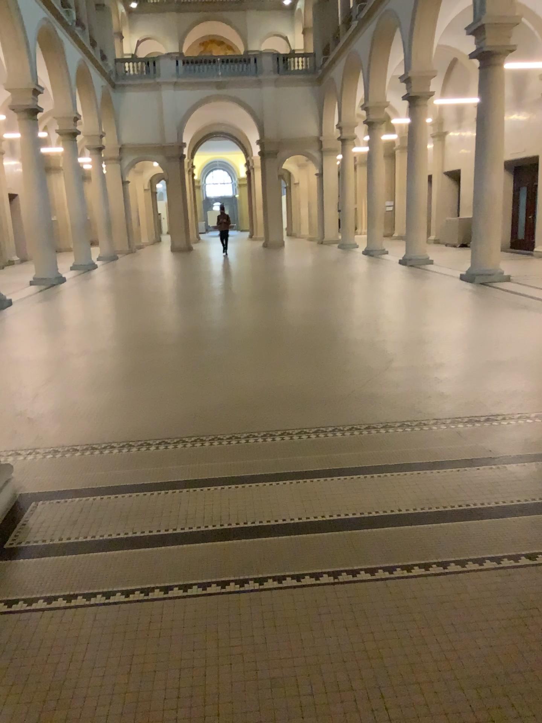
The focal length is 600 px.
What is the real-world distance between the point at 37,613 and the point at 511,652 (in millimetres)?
1805

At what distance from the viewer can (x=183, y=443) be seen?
412cm

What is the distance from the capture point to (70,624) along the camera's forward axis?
2328 mm

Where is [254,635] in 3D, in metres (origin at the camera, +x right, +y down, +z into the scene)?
(-0.06, 1.05, 2.23)

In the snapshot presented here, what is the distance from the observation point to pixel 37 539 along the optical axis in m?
2.96

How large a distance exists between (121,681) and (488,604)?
1390 millimetres

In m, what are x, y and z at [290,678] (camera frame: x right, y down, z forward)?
(0.07, 1.08, 2.00)

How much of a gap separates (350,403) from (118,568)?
7.94 ft

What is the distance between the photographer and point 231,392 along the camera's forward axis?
4.98 m

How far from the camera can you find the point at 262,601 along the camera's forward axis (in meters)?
2.40

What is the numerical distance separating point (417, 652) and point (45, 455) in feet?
9.26

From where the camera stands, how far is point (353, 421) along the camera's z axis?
4352mm

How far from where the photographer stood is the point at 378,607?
2.35 meters

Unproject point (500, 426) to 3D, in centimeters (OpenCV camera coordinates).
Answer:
(158, 50, 413)

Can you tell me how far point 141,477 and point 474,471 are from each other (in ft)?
6.48

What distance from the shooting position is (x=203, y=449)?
4016 millimetres

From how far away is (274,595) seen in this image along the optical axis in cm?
242
